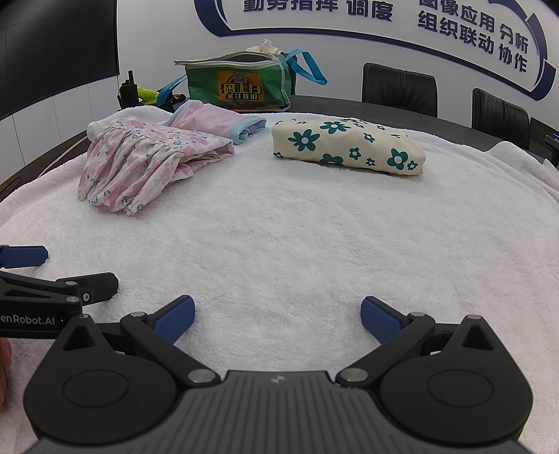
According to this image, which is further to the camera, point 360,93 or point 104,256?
point 360,93

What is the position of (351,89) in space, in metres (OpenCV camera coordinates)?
(0.675, -1.381, 2.094)

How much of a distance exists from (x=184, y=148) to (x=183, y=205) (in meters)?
0.069

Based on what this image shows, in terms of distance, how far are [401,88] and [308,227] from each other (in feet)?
4.958

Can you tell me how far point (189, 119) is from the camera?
39.3 cm

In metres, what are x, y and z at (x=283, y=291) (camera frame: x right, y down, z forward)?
(0.002, 0.034, 0.160)

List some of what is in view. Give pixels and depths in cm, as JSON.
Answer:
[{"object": "pink floral skirt", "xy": [140, 167], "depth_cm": 23.6}, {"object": "white towel", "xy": [296, 244], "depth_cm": 19.6}, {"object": "green zip bag", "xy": [238, 83], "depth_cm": 55.8}]

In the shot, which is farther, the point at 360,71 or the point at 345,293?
the point at 360,71

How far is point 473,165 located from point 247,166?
40.6 cm

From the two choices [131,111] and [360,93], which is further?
[360,93]

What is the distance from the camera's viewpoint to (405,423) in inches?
1.42

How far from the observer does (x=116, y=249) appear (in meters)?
0.187

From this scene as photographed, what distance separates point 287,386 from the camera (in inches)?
2.01

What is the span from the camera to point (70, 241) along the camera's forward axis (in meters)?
0.193

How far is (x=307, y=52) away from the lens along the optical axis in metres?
0.568

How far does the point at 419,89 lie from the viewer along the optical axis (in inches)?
47.29

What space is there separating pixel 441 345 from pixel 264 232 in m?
0.156

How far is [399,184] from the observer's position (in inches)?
11.13
